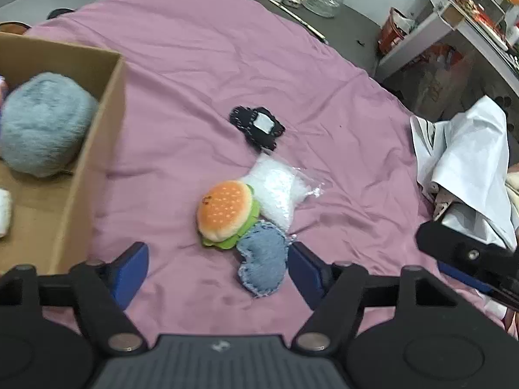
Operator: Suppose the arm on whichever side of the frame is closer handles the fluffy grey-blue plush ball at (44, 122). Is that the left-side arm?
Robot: yes
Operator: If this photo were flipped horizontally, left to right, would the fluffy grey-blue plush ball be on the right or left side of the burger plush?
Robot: right
